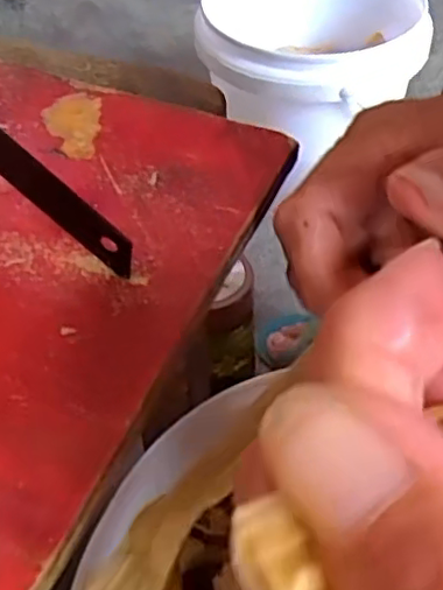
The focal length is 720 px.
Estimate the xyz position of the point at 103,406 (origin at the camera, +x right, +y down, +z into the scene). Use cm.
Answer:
(-2.9, 2.6, 18.0)

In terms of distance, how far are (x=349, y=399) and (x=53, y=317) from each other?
12.4 centimetres

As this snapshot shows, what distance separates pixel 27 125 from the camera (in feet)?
0.817

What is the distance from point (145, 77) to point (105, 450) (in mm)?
166

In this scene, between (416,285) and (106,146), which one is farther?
(106,146)

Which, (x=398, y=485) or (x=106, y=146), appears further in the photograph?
(x=106, y=146)

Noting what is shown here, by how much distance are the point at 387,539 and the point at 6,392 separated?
0.416ft

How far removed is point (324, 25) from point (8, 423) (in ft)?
2.492

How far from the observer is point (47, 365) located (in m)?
0.188

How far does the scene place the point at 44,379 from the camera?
0.185m

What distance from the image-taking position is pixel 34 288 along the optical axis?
20.4cm

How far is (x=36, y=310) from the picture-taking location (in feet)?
0.651

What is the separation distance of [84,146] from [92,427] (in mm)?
106

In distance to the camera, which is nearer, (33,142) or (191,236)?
(191,236)

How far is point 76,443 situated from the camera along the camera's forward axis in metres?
0.175

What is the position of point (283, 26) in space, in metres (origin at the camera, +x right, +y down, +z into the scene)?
(0.075, -0.322, 0.824)

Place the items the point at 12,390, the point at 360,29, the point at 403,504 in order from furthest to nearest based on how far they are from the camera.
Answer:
the point at 360,29 > the point at 12,390 > the point at 403,504

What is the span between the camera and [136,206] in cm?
22.3

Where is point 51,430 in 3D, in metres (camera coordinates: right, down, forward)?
(-0.040, 0.031, 0.177)

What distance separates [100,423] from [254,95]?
22.00 inches

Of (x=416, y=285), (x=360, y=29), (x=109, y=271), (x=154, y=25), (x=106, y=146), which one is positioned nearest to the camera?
(x=416, y=285)

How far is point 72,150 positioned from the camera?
0.242 m

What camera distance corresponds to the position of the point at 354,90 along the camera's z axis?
0.691 meters
